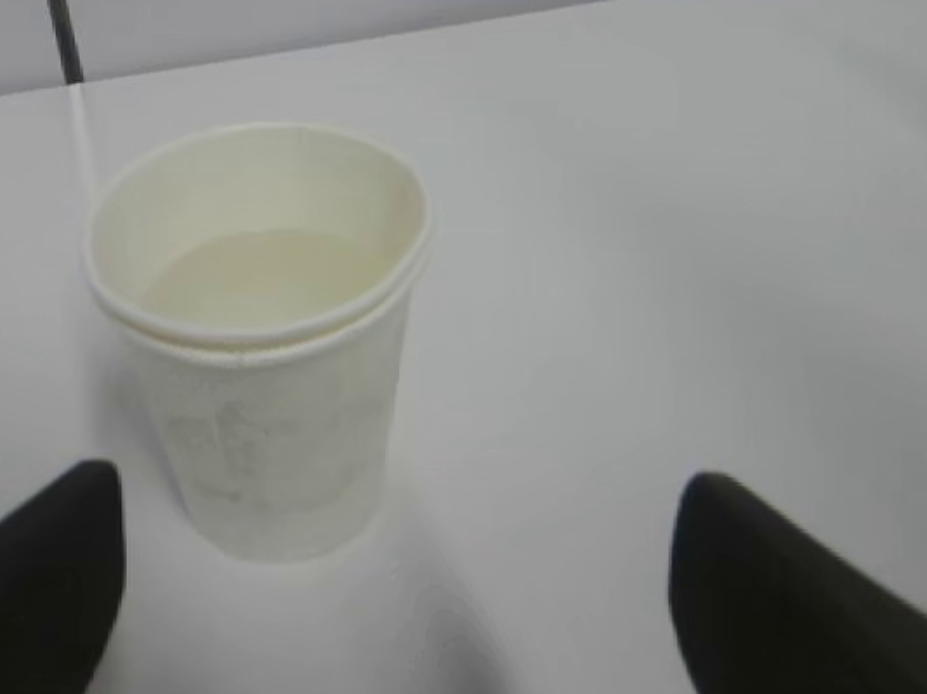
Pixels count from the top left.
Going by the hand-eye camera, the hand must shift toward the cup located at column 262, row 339 up.
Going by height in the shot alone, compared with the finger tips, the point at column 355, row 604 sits lower.
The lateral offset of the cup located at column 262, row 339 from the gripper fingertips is 0.9 inches to the left.
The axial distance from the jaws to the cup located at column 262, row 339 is 1.0 inches.
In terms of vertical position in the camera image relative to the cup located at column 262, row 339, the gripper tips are further down.
